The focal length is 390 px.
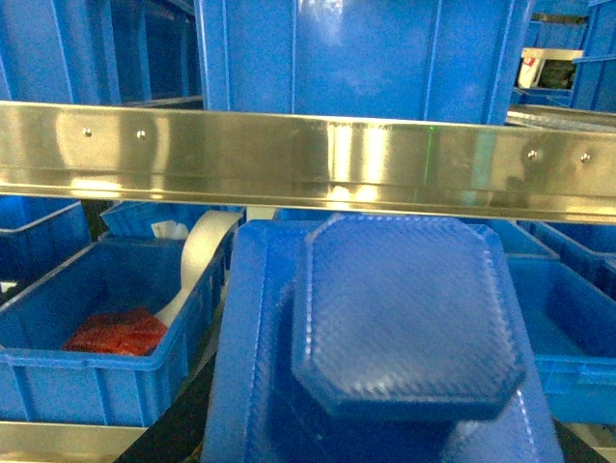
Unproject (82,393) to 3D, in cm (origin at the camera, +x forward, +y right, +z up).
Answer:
(63.7, -37.0, -26.7)

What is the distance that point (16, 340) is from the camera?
0.757 meters

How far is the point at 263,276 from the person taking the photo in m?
0.069

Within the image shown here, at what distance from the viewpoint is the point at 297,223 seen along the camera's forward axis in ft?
0.234

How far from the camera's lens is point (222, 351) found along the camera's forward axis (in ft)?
0.219

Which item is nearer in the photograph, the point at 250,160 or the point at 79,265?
the point at 250,160

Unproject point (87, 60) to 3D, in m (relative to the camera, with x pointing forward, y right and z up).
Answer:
(0.414, -0.230, 0.179)

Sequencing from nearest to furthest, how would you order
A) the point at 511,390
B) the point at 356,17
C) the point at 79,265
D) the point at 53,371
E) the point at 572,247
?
the point at 511,390
the point at 356,17
the point at 53,371
the point at 79,265
the point at 572,247

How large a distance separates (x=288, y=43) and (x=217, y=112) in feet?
0.305

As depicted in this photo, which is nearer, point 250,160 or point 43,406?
point 250,160

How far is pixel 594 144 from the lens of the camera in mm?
397

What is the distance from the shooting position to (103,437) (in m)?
0.658

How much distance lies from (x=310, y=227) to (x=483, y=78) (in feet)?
1.293

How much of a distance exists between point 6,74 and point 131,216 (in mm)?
708

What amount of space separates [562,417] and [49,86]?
0.958 metres

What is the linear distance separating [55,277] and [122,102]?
1.785 ft

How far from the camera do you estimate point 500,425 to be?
64 mm

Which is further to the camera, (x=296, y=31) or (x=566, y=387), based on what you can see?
(x=566, y=387)

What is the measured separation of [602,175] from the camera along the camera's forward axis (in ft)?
1.350

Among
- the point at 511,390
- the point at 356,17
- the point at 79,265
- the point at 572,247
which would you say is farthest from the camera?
the point at 572,247

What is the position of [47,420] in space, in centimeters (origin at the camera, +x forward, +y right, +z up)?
(66.1, -44.2, -32.3)

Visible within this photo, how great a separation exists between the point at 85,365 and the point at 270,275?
0.668 meters

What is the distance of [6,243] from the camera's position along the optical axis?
1.057 meters
